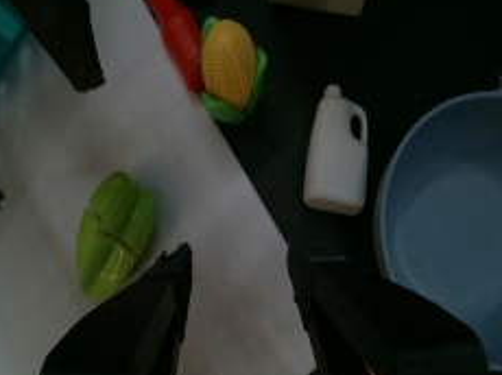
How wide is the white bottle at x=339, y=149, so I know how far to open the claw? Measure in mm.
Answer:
39 millimeters
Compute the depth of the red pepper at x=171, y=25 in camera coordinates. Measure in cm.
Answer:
26.2 centimeters.
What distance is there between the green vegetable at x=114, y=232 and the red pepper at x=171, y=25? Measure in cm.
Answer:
Around 12.7 centimeters.
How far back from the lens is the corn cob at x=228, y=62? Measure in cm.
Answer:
About 21.6 centimeters.
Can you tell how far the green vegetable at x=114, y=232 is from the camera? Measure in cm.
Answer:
The depth is 23.4 centimeters.
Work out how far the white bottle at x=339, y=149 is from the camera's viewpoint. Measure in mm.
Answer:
About 234 millimeters.
